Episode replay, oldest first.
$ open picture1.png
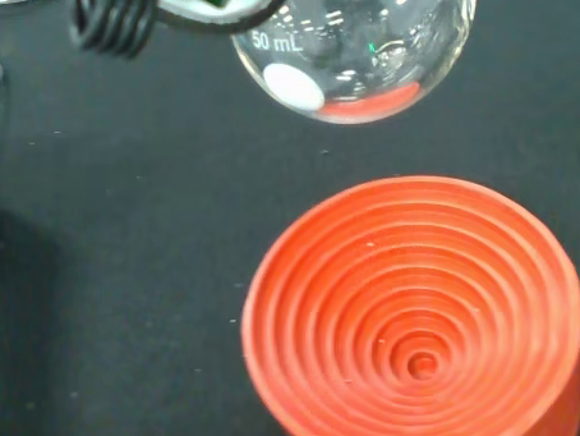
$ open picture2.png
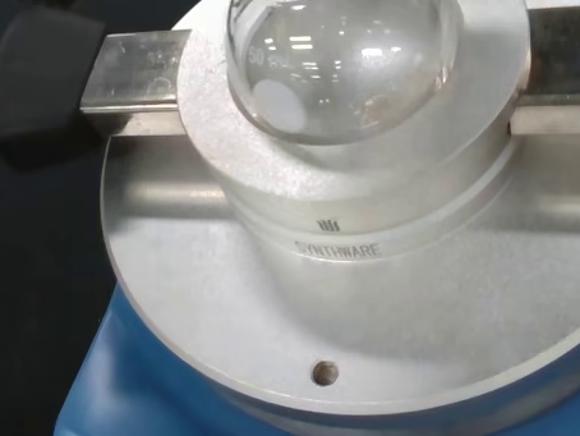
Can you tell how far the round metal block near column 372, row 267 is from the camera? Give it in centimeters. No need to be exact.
18
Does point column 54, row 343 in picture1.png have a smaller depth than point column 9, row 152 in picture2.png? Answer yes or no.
no
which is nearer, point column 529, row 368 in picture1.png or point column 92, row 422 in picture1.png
point column 529, row 368 in picture1.png
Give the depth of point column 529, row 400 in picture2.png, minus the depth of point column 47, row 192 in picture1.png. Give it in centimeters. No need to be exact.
-20
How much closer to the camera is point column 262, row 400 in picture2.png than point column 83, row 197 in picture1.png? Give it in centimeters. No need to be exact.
19
